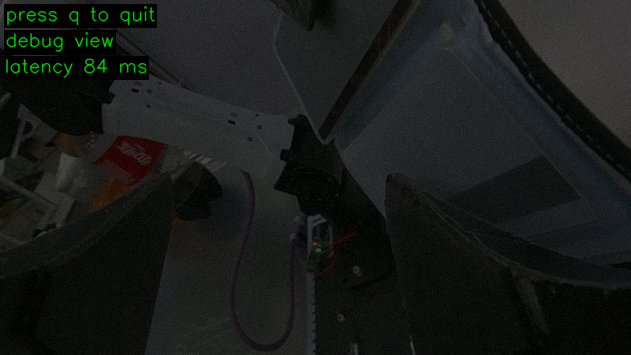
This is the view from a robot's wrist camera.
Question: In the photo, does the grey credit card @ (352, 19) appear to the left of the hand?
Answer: no

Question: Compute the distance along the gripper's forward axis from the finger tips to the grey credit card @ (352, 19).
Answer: 0.036 meters

